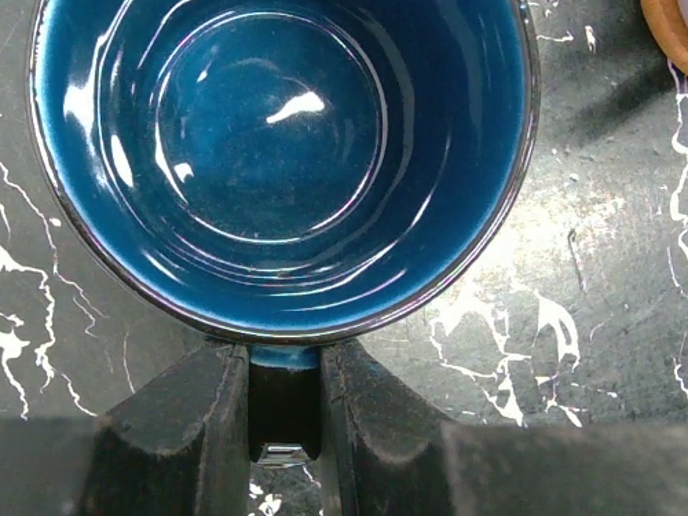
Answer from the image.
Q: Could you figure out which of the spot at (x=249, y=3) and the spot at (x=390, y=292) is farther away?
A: spot at (x=249, y=3)
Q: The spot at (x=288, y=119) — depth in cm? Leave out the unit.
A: 15.0
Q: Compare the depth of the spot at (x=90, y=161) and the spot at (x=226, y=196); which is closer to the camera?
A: spot at (x=90, y=161)
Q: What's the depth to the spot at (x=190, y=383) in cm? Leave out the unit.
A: 9.1
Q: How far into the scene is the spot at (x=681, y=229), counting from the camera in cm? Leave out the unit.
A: 22.2
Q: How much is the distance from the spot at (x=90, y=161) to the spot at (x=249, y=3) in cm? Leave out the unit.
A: 5.6
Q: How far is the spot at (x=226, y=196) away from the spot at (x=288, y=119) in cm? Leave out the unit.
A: 2.5
